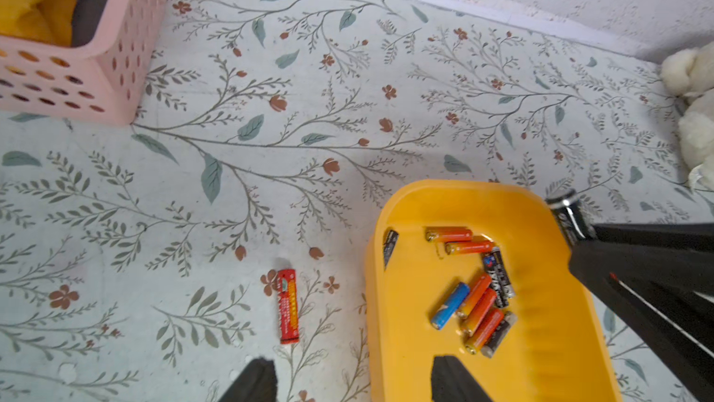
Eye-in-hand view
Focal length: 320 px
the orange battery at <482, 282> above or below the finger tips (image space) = above
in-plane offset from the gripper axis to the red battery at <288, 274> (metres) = 0.05 to the left, 0.06 down
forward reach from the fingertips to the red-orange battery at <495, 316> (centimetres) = 13
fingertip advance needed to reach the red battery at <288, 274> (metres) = 0.12
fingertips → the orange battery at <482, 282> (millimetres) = 205
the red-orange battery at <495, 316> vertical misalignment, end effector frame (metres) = 0.12 down
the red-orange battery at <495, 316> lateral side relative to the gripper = right
